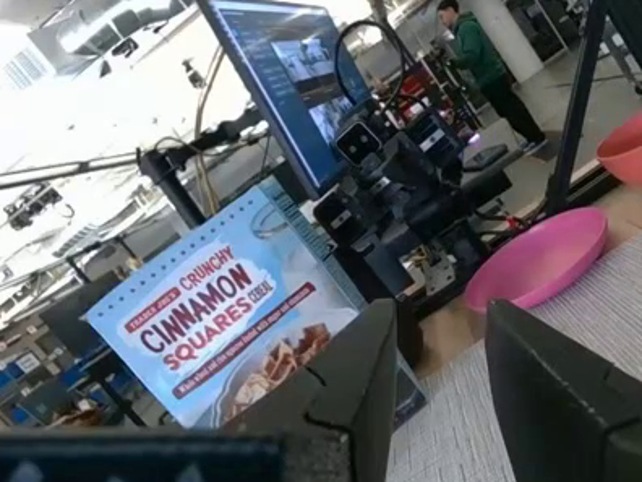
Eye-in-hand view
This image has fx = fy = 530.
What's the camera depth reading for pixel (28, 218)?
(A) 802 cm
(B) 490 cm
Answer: (B)
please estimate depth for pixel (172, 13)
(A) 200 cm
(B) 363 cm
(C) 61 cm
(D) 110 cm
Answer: (B)
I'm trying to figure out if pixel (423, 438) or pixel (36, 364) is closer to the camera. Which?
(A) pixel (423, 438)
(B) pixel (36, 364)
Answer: (A)
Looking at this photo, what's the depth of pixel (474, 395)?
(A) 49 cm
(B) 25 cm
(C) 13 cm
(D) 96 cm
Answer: (A)
